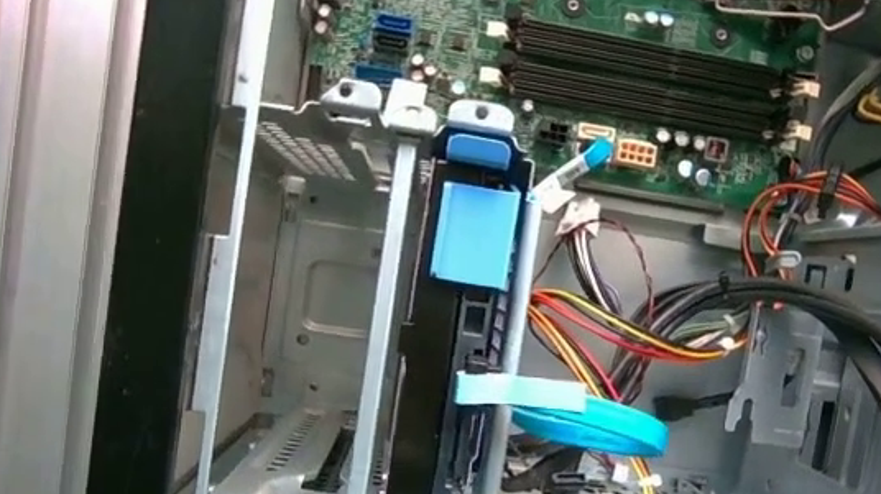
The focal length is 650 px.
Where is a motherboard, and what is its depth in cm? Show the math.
Location: (572, 17)
Opposite edges: (312, 9), (811, 69)
Size in the image = √((811 − 312)² + (69 − 9)²) = 503 px
True size ≈ 24.5 cm
Depth = focal length × true size / size in the image = 650 × 24.5 / 503 = 31.7 cm
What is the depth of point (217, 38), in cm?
15.1
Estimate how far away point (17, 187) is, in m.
0.32
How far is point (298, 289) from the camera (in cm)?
32.5
